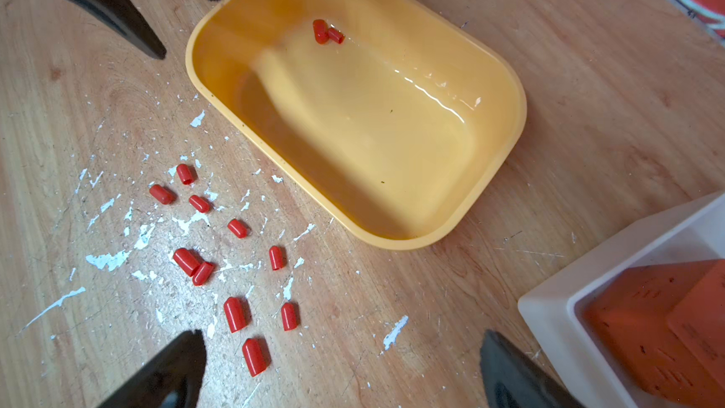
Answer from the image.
Question: How far must I translate sideways so my jaws align with the orange block at pixel column 658, row 334?
Answer: 179 mm right

Question: Range to the orange block at pixel column 658, row 334?
Answer: about 162 mm

